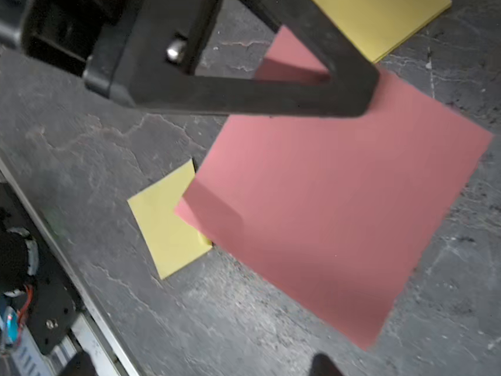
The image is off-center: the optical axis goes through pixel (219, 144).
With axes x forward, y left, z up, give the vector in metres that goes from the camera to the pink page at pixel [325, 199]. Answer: [0.132, -0.040, -0.017]
